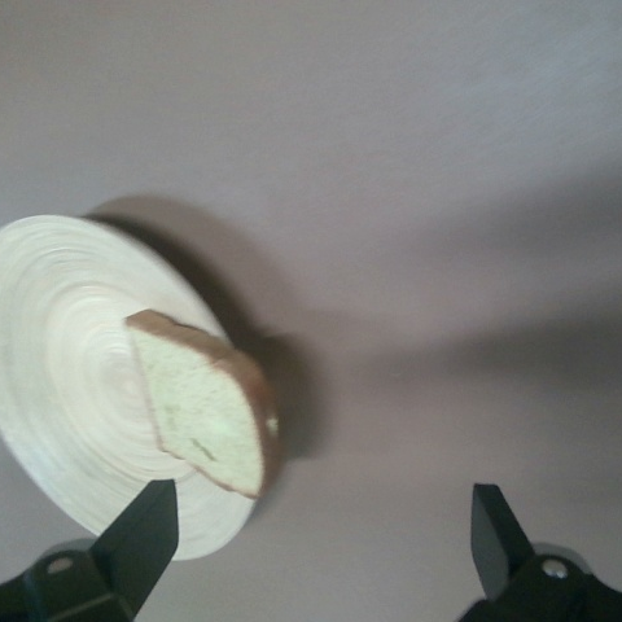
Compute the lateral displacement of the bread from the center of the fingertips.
Left: 8.4 centimetres
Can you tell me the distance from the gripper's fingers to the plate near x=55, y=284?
34.9 centimetres
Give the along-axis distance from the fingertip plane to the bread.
15.6 centimetres
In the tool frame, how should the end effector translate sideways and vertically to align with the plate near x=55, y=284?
Left: 23.7 centimetres, up: 5.5 centimetres
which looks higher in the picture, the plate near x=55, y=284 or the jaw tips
The plate near x=55, y=284
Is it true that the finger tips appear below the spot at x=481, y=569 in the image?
No
